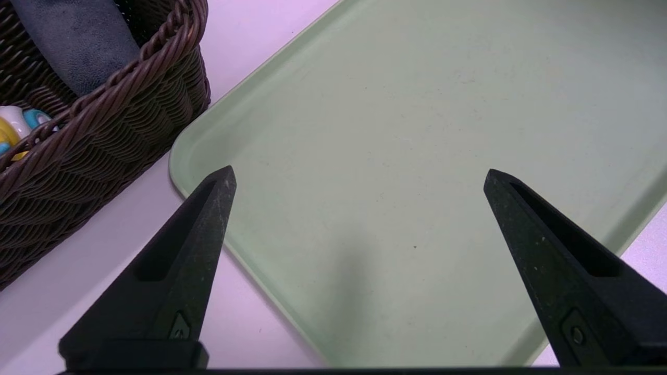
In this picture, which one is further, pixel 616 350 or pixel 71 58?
pixel 71 58

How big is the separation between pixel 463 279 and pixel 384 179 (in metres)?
0.084

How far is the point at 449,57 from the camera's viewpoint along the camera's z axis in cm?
26.6

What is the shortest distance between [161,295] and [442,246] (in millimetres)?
184

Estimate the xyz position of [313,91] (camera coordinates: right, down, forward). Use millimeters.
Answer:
(-16, -79, 270)

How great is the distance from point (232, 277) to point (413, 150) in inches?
6.12

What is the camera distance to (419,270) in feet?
0.707

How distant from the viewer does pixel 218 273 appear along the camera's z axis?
0.762 feet

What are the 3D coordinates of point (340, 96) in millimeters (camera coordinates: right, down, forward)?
(6, -73, 265)

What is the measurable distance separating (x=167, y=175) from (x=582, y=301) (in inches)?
10.52

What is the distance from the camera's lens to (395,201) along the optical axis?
23.2cm

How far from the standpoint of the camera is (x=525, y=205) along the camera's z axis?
9.8cm

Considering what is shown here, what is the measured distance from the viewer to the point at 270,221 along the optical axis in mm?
238

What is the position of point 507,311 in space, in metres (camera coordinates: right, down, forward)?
(0.106, 0.074, 0.202)

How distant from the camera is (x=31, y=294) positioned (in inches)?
9.53

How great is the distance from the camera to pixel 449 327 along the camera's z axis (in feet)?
0.664

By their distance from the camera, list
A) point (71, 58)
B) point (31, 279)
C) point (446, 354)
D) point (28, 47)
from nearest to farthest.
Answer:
point (446, 354) → point (71, 58) → point (31, 279) → point (28, 47)

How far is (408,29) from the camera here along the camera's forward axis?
279 mm

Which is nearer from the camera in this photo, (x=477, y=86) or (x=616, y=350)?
(x=616, y=350)

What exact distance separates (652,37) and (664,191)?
0.409ft

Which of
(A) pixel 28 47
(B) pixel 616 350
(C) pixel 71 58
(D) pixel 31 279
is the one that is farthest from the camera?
(A) pixel 28 47
